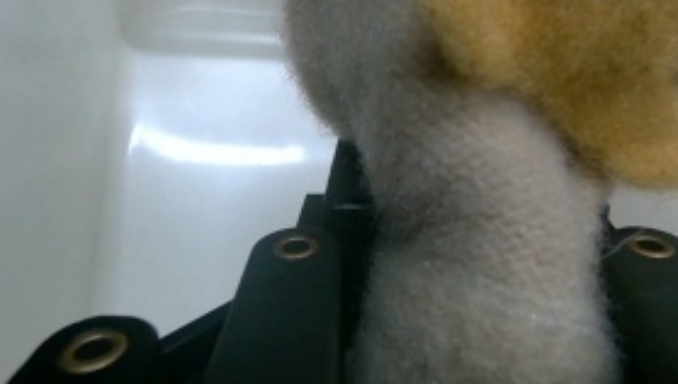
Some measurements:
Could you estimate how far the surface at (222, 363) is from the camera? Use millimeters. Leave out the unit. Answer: 60
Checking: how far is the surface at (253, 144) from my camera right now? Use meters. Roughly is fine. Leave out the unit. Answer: 0.24
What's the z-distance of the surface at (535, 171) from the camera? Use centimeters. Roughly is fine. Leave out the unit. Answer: 6
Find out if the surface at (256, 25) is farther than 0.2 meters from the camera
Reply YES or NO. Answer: YES
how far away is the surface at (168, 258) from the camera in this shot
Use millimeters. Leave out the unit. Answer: 219
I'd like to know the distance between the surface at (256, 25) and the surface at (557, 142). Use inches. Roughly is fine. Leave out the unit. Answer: 8
